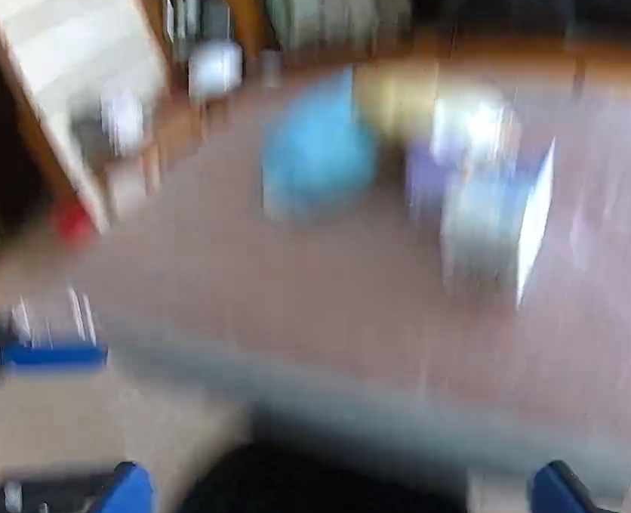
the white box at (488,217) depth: 228 millimeters
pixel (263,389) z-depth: 218 millimeters
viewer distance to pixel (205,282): 327 millimeters
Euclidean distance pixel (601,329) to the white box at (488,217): 82 millimeters
